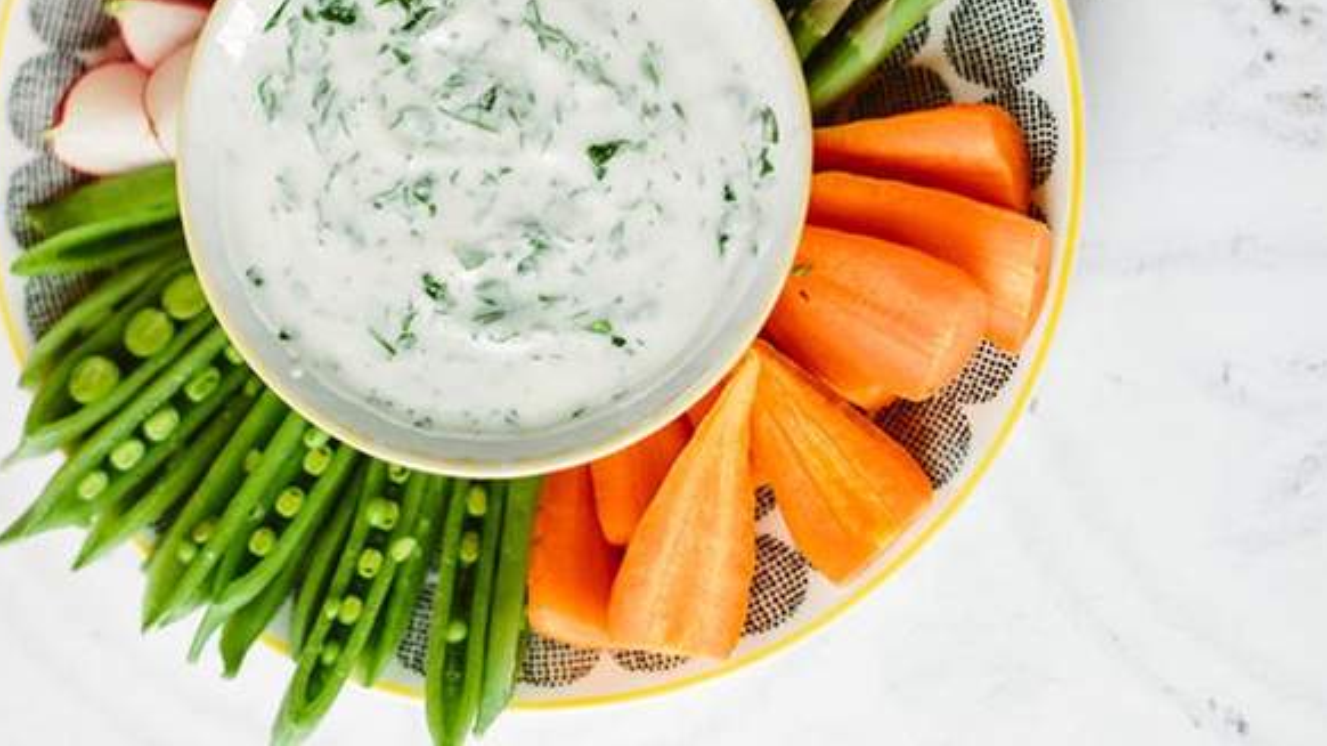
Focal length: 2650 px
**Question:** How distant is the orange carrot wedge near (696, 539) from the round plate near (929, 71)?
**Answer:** 0.117 m.

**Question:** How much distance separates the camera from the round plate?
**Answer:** 0.595 m.

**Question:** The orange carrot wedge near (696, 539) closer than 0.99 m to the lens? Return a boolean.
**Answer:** True

